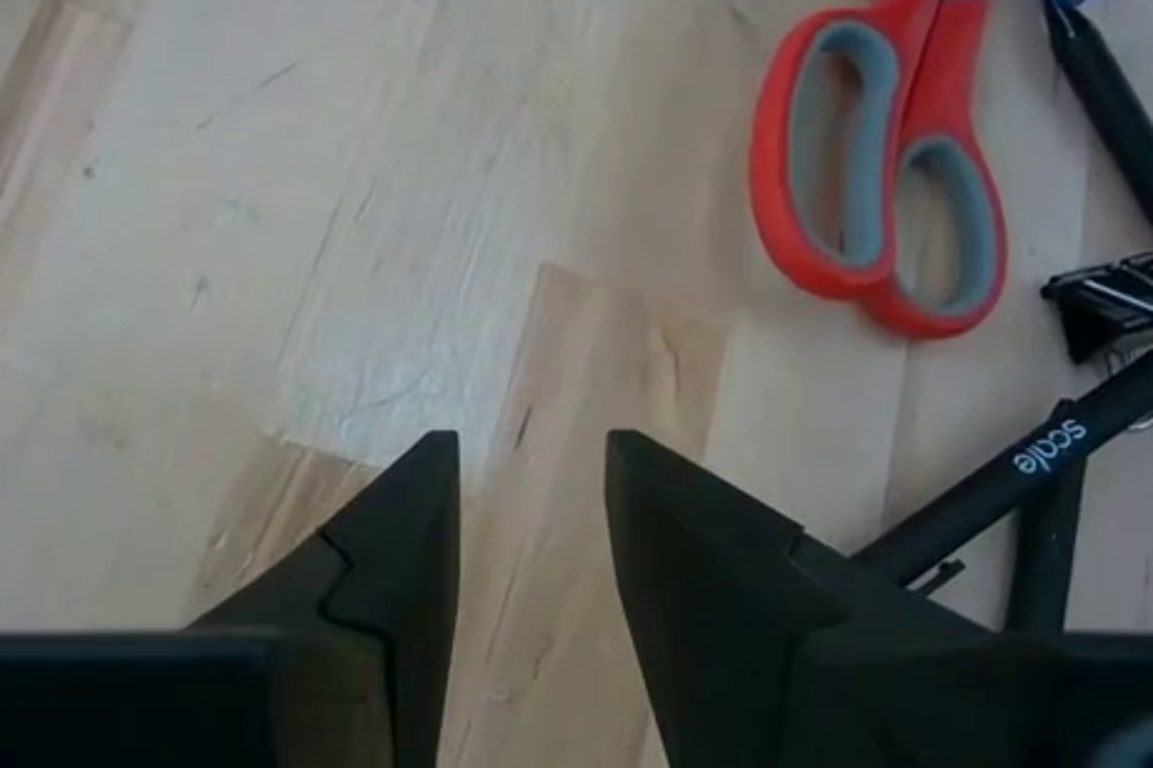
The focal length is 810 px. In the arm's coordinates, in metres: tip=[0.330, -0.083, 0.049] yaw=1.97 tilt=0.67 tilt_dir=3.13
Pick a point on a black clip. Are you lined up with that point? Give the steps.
Black clip: at (1131, 313)
Going straight down, the gripper lands at: (448, 487)
Gap right in the image ≈ 0.155 m
Gap up in the image ≈ 0.039 m
Image right, in the arm's axes = (cos(yaw), sin(yaw)) = (cos(1.97), sin(1.97)) = (-0.389, 0.921)
Image up, in the arm's axes = (-sin(yaw), cos(yaw)) = (-0.921, -0.389)
Move = gap right · image right + gap up · image up = 0.155 · (-0.389, 0.921) + 0.039 · (-0.921, -0.389) = (-0.096, 0.128) m
Goal = tip + move = (0.330, -0.083) + (-0.096, 0.128) = (0.234, 0.045) m
Distance to move = √((-0.096)² + 0.128²) = 0.160 m
Lined up (within 0.02 m)? 0.160 ≥ 0.02, so no
